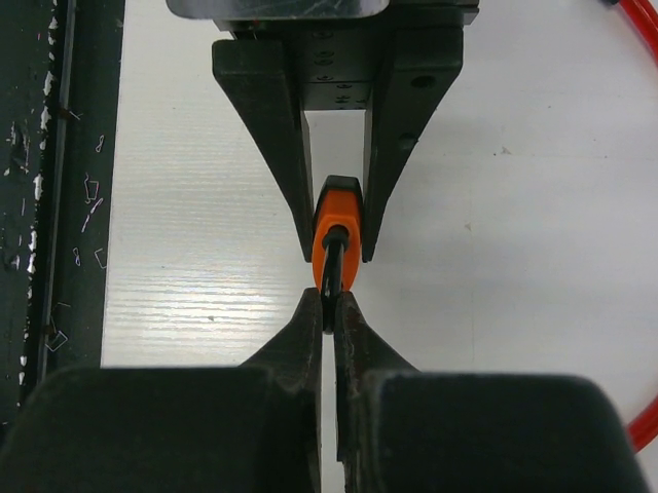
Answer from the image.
> What is the distance between the camera and the point at (113, 104)?
Looks like 28.0 centimeters.
> The point at (265, 106) and the point at (60, 61): which of them is farther from the lens?
The more distant is the point at (60, 61).
> depth check: the point at (133, 137) vs the point at (321, 197), which is farther
It's the point at (133, 137).
> Please give distance of the point at (60, 61) from the point at (265, 106).
roughly 23.1 centimeters
> Let me know the depth of the point at (517, 92).
28.6 centimeters or so.
> Guess how far the point at (522, 263) is from the lens.
It's 27.4 centimeters away.
